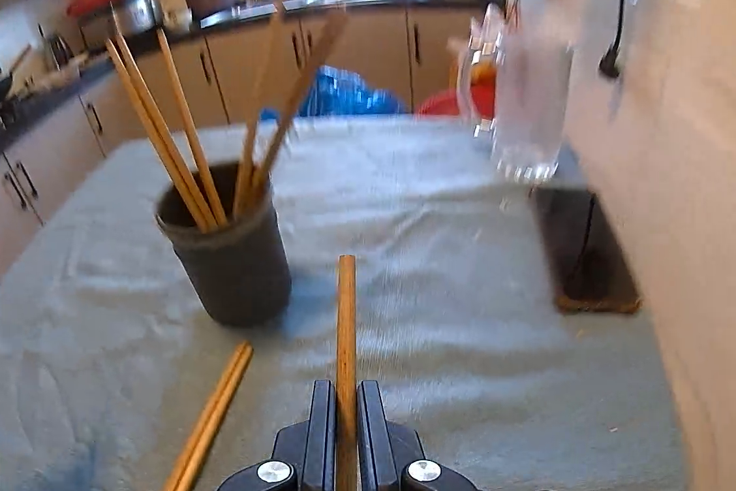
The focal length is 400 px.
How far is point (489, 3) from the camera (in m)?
1.002
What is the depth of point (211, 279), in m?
0.258
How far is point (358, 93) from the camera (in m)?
0.781
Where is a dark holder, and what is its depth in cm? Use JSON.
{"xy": [235, 265], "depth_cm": 25.2}
